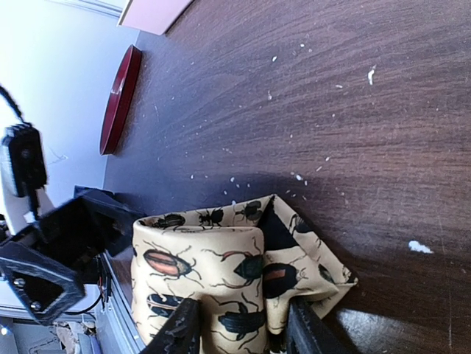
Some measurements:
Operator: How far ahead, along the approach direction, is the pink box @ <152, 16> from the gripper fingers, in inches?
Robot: 12.6
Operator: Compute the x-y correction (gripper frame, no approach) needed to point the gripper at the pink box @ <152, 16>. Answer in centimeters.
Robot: left 13.3; up 18.5
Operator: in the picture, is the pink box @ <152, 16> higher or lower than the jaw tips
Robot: higher
